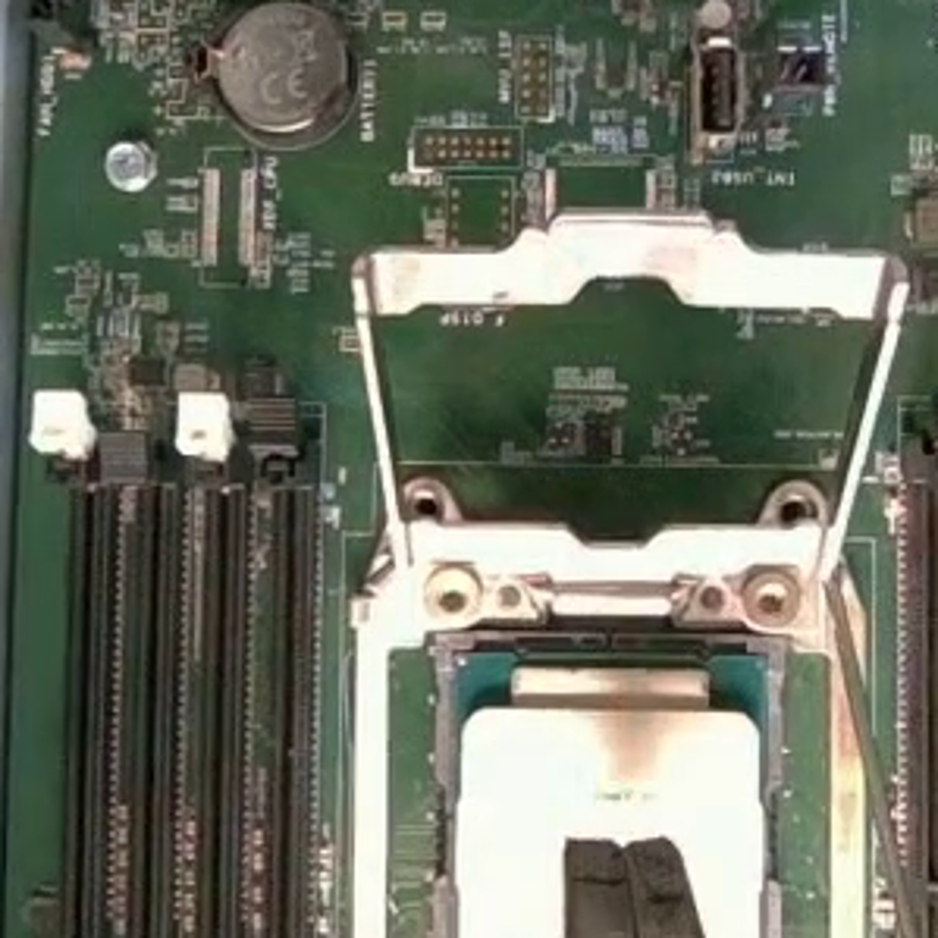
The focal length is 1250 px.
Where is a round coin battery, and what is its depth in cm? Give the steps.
Location: (293, 76)
Edge pixels: (235, 19), (340, 123)
Apparent size = sqrt((340 - 235)**2 + (123 - 19)**2) = 148 px
Actual size ~ 2.2 cm
Depth = focal length * actual size / apparent size = 1250 * 2.2 / 148 = 18.6 cm
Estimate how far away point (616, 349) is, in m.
0.189
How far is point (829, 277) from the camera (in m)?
0.139
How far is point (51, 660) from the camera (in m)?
0.186
